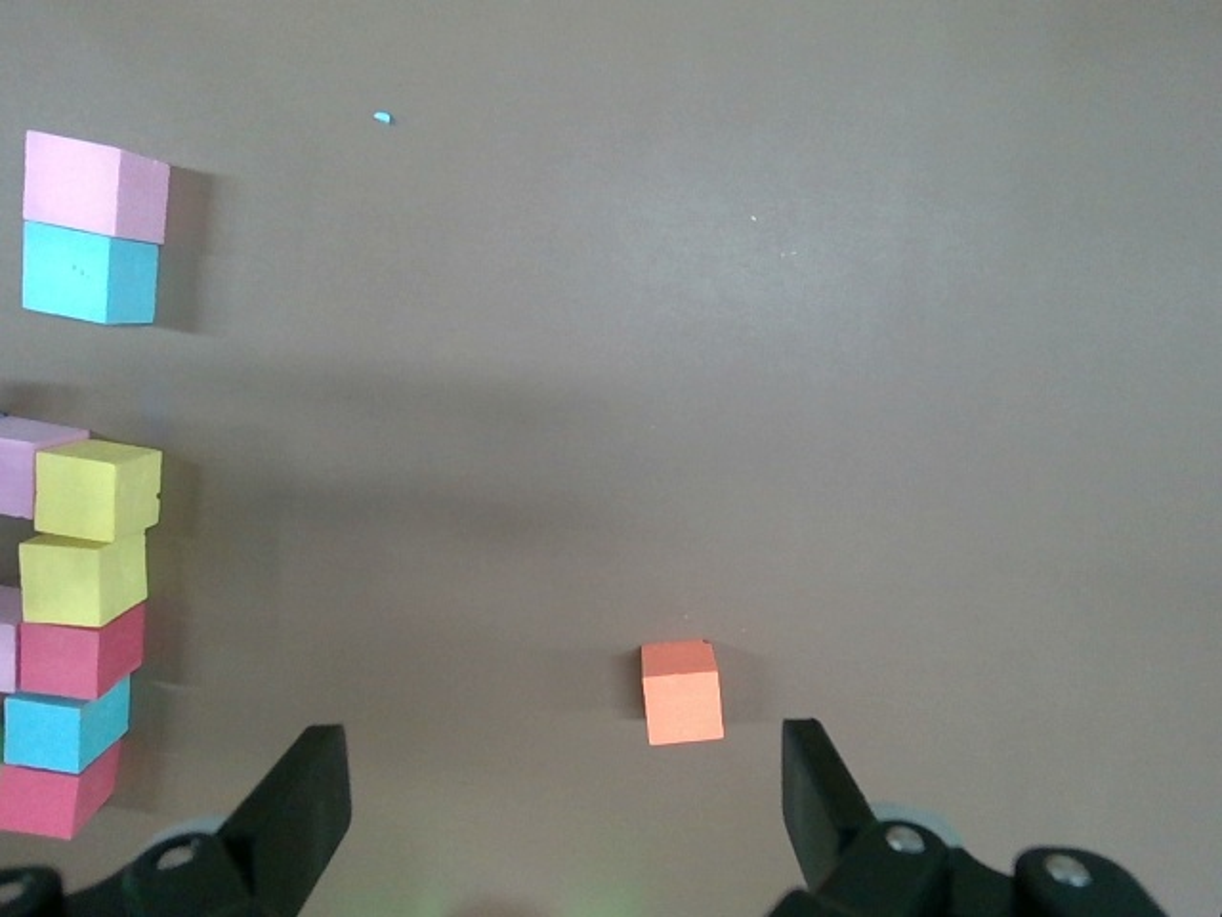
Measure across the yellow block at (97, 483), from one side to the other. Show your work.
Real size ≈ 7.5 cm
Edges: (95, 539), (100, 442)
Size in pixels = √((100 - 95)² + (539 - 442)²) = 97 px
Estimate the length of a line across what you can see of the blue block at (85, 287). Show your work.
Real size ≈ 6.1 cm
Edges: (80, 319), (96, 235)
Size in pixels = √((96 - 80)² + (319 - 235)²) = 86 px
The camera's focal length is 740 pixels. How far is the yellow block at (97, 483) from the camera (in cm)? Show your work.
Distance from the camera = focal length × real size / size in pixels = 740 × 7.5 / 97 = 57.2 cm
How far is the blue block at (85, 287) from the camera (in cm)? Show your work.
Distance from the camera = focal length × real size / size in pixels = 740 × 6.1 / 86 = 52.5 cm
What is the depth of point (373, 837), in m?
0.671
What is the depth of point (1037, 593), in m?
0.626
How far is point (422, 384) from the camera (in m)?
0.590
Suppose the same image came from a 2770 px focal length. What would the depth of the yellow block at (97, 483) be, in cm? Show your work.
Distance from the camera = focal length × real size / size in pixels = 2770 × 7.5 / 97 = 214.2 cm
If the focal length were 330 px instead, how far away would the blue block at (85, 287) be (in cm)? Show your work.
Distance from the camera = focal length × real size / size in pixels = 330 × 6.1 / 86 = 23.4 cm
